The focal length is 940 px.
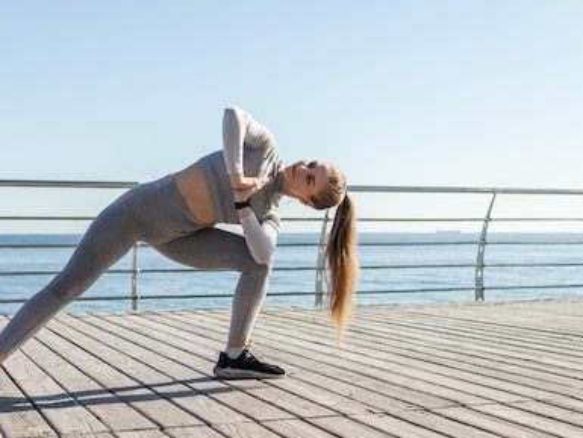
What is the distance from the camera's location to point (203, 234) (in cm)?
344

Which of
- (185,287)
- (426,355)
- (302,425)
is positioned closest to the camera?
(302,425)

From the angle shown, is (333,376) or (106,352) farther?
(106,352)

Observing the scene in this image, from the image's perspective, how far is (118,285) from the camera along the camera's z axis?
40488 mm

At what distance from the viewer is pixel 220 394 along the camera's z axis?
3128 mm

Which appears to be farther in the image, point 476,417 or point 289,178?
point 289,178

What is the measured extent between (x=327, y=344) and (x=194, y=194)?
155 centimetres

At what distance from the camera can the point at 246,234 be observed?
3.22 metres

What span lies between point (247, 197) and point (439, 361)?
4.24 ft

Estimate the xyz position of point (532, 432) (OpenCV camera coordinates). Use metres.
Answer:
(0.66, 0.58, 2.56)

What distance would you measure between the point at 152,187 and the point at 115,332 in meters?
1.98

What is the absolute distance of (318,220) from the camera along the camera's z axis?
6.49 meters

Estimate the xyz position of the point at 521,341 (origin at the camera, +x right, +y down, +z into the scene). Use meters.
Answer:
(1.16, 0.62, 4.72)

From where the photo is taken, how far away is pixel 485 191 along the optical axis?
7.36 meters

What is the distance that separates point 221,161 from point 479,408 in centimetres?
119

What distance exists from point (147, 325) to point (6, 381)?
2097 mm

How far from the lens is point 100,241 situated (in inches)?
127

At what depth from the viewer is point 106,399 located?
9.95ft

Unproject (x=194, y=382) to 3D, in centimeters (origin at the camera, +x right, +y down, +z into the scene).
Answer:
(-35, 59, 339)

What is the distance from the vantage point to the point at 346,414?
2786mm

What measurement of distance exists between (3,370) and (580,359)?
2394 mm

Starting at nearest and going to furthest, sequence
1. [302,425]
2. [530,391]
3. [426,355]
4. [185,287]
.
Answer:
[302,425] → [530,391] → [426,355] → [185,287]

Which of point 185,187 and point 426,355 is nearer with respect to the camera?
point 185,187
